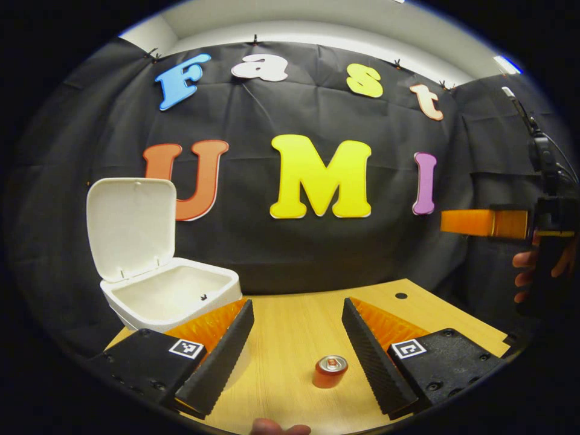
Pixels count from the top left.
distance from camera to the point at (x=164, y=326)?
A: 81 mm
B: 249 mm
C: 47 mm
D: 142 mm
D
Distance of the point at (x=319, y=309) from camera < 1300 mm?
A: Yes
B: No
A
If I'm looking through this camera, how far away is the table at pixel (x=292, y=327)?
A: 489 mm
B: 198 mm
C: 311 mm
A
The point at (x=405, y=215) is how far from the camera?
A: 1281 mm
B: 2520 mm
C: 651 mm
C
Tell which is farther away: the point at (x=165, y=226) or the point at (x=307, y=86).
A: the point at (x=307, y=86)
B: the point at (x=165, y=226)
A
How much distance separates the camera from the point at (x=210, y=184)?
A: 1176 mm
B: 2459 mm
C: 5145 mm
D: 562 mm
D
